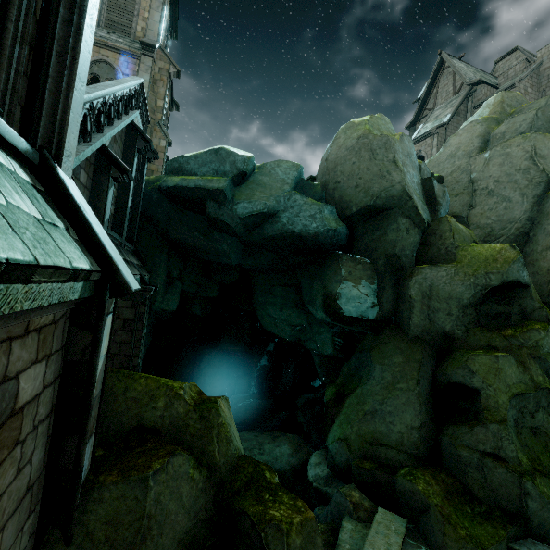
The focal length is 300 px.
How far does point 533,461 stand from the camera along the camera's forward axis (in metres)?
8.73

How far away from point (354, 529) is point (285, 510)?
19.1 ft

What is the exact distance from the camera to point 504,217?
13.7 metres

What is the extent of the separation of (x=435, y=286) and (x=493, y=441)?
527cm

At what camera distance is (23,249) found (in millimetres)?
1777

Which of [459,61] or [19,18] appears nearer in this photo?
[19,18]

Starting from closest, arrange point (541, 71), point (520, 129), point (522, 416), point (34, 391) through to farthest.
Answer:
1. point (34, 391)
2. point (522, 416)
3. point (520, 129)
4. point (541, 71)

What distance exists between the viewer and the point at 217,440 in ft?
16.3

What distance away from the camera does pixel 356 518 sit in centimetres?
871

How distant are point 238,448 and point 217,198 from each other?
33.6 feet

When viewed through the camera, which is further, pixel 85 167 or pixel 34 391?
pixel 85 167

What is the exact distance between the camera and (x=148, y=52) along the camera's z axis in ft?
58.1

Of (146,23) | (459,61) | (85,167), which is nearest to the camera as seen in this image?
(85,167)

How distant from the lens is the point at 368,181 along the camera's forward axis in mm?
12089

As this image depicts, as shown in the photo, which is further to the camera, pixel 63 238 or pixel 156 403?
pixel 156 403

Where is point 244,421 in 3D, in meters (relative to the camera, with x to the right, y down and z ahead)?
(-2.55, 12.36, 25.01)

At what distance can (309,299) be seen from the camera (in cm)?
1568

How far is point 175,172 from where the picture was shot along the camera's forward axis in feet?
45.7

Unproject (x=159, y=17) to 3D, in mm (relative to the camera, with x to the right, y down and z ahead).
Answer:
(-7419, -16573, 18897)

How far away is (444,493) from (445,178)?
1553cm

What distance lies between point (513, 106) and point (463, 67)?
18.5 metres

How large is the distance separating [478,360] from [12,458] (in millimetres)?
11639

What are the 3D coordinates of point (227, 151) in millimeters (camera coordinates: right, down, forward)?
(-2119, -5473, 13078)
